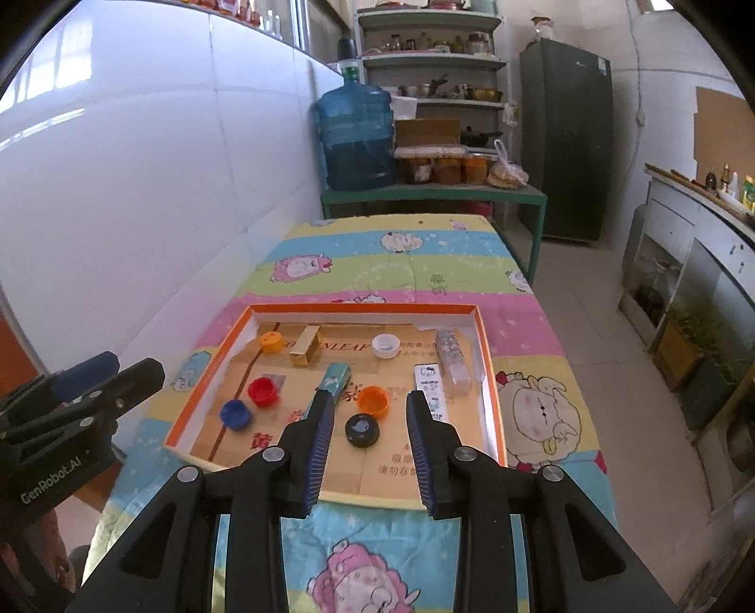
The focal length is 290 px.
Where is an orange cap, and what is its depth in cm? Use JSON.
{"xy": [373, 401], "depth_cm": 26.9}
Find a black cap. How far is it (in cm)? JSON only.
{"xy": [362, 430], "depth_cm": 24.0}
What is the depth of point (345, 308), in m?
0.363
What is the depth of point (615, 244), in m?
1.547
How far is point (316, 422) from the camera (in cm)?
9.6
